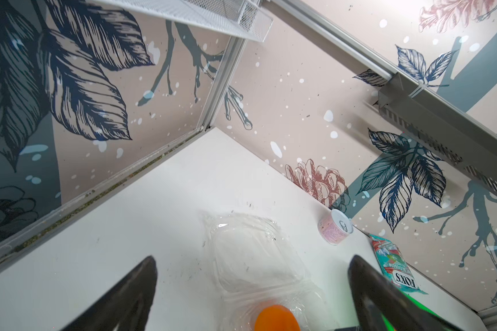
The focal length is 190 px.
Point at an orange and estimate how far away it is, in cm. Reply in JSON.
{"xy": [276, 318], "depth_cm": 30.0}
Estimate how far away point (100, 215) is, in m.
0.33
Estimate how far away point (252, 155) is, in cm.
68.7
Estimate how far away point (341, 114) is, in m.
0.60
